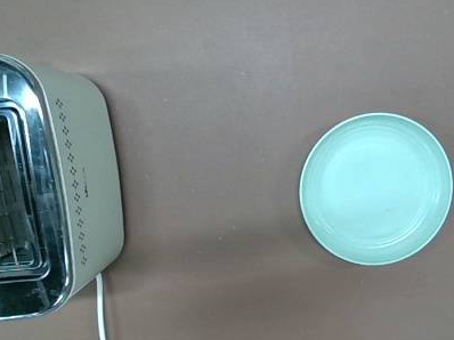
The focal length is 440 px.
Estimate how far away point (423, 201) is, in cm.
59.0
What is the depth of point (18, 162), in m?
0.396
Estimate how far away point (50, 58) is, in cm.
55.6
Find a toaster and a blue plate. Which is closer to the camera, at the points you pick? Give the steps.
Toaster: pixel (29, 127), depth ≈ 39.4 cm
Blue plate: pixel (377, 184), depth ≈ 58.8 cm
Depths: 39.4 < 58.8
Closer: toaster
